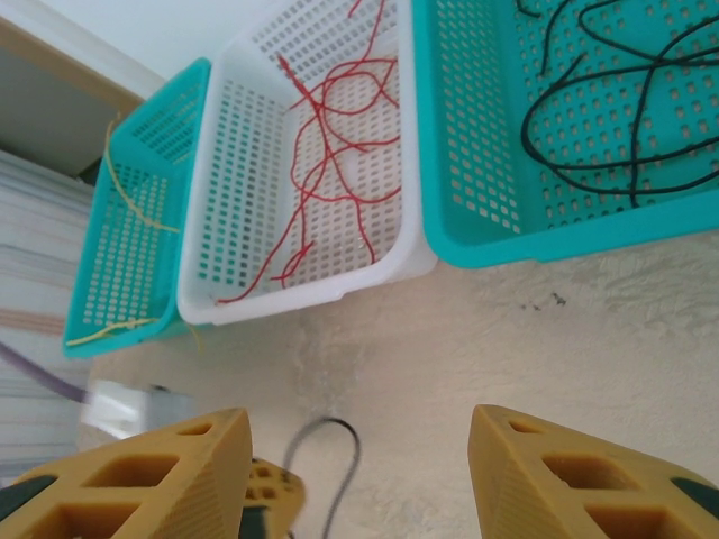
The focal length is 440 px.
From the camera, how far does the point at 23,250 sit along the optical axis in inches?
29.72

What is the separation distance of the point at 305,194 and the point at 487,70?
23.1 centimetres

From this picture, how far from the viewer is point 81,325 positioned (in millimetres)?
578

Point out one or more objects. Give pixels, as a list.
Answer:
- black cable [354, 437]

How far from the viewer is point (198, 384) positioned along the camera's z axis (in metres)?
0.54

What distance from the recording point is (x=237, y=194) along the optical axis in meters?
0.48

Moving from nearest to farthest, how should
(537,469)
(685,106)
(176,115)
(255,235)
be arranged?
1. (537,469)
2. (685,106)
3. (255,235)
4. (176,115)

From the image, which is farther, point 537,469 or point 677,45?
point 677,45

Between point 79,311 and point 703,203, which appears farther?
point 79,311

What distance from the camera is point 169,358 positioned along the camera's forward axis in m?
0.60

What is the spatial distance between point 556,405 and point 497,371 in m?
0.05

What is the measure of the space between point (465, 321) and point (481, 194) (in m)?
0.10

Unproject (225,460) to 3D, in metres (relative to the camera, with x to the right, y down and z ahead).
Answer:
(-0.024, 0.035, 0.079)

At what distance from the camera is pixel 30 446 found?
0.70 m

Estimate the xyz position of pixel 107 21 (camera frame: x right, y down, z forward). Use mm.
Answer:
(-334, -328, 587)

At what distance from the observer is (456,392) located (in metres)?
0.34

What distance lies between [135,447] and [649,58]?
38.2cm

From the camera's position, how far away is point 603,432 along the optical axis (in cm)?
27.1
